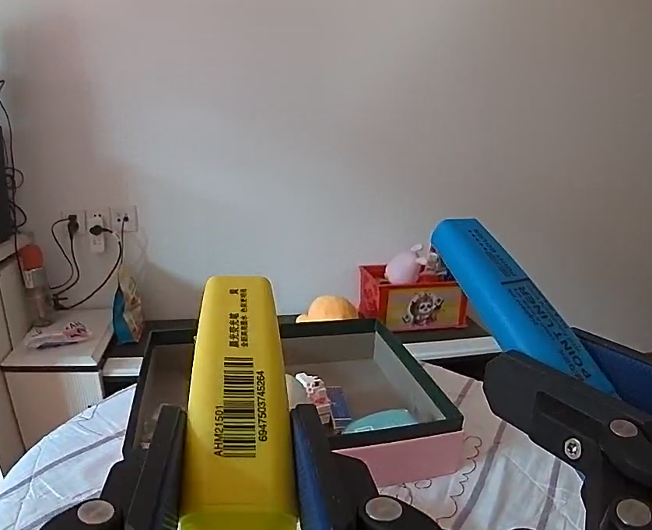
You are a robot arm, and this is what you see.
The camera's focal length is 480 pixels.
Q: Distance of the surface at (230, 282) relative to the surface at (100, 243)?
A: 1.449 m
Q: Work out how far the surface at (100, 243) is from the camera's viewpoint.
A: 1.417 m
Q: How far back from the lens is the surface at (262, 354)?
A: 0.123 m
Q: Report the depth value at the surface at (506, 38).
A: 1.588 m
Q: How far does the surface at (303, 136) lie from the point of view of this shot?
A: 1.506 m
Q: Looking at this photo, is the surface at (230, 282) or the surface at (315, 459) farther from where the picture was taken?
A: the surface at (230, 282)
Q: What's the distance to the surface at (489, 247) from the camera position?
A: 0.148 m
